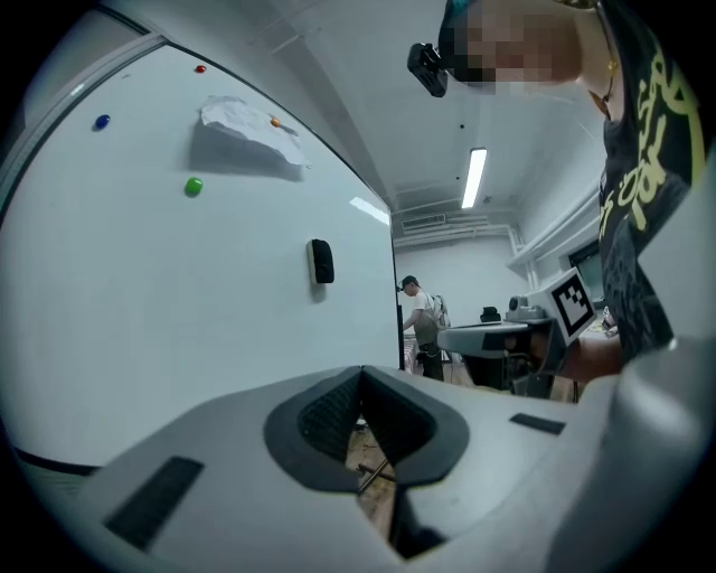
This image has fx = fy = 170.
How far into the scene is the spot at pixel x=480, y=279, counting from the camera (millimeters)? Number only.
3099
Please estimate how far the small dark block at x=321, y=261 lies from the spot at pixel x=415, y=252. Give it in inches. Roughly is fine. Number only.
150
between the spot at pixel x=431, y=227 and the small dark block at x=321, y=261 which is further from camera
spot at pixel x=431, y=227
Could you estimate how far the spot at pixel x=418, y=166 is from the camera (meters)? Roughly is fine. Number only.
2.49
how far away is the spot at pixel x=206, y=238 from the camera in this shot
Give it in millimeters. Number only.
221
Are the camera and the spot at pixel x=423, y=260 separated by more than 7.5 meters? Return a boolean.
false
